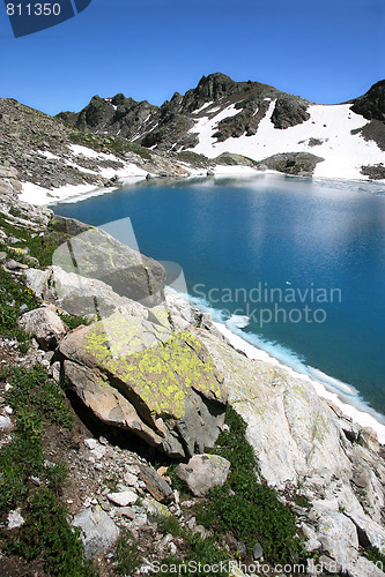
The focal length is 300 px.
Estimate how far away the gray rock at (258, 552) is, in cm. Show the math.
Edge pixels: (257, 542), (257, 560)
Real size ≈ 35.2 cm
Apparent size = 560 - 542 = 18 px
Depth = focal length · real size / apparent size = 300 · 35.2 / 18 = 586.7 cm
